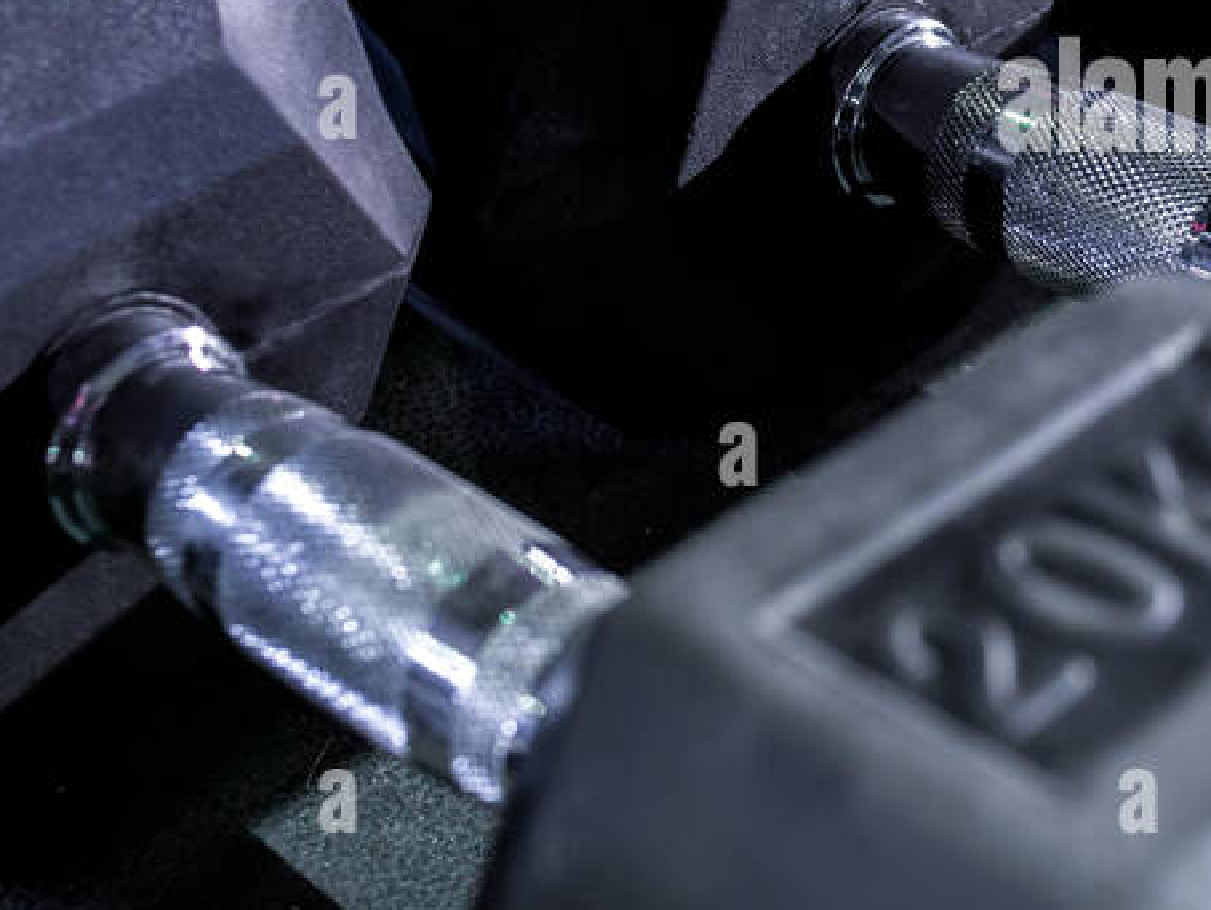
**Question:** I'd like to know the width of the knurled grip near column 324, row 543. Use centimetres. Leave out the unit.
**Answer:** 3.5

